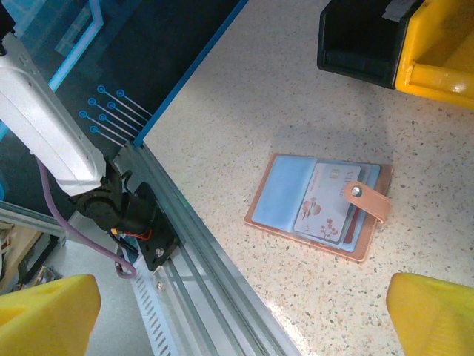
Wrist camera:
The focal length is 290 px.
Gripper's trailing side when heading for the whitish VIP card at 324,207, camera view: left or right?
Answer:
left
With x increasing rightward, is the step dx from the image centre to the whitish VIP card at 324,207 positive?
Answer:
yes
